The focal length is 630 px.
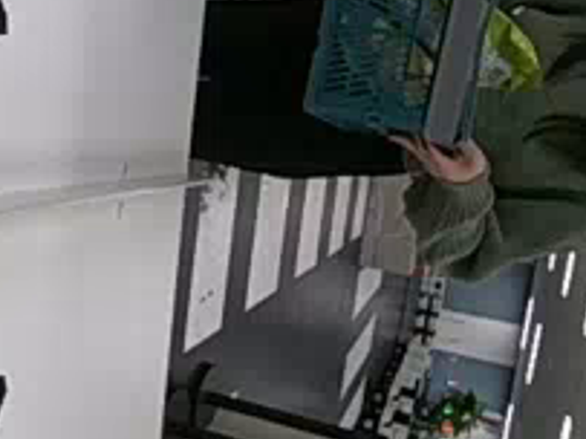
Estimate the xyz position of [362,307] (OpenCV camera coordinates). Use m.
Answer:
(0.797, 1.043, 7.573)

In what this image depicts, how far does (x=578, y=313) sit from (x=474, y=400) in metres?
2.619

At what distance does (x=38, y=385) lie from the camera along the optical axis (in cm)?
52.0

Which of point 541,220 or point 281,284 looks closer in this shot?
point 541,220

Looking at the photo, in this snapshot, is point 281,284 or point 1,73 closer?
point 1,73

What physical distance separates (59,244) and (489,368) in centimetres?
1482.3

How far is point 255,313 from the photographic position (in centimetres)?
358.5

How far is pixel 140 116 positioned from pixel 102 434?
12.88 inches

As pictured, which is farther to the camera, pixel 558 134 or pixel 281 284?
pixel 281 284

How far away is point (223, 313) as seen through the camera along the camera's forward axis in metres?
3.100

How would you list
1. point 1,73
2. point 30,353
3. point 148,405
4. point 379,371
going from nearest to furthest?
1. point 1,73
2. point 30,353
3. point 148,405
4. point 379,371

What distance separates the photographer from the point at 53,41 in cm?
47.0

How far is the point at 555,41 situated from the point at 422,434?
33.638 feet

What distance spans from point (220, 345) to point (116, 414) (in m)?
2.505

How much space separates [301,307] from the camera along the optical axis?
462.5cm

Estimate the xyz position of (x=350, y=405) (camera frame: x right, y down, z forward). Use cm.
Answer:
(71.2, 237.8, 814.7)

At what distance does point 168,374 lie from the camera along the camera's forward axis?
258.6 cm

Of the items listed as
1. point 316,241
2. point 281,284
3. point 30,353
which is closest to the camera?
point 30,353

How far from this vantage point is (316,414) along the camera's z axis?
19.474ft

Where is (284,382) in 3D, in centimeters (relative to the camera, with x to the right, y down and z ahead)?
(-7.4, 116.4, 450.8)

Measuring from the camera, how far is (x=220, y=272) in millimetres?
2947

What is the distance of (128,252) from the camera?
2.055 ft

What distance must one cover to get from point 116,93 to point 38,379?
26.3 cm
